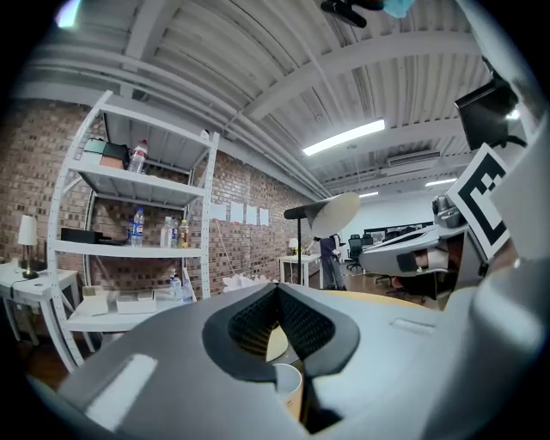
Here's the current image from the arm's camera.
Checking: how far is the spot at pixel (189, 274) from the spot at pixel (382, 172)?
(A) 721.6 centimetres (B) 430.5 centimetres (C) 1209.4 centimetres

B

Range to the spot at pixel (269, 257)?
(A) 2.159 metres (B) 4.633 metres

A

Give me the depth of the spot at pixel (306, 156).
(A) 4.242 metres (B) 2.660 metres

B

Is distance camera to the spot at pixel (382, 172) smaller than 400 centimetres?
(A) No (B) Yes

B

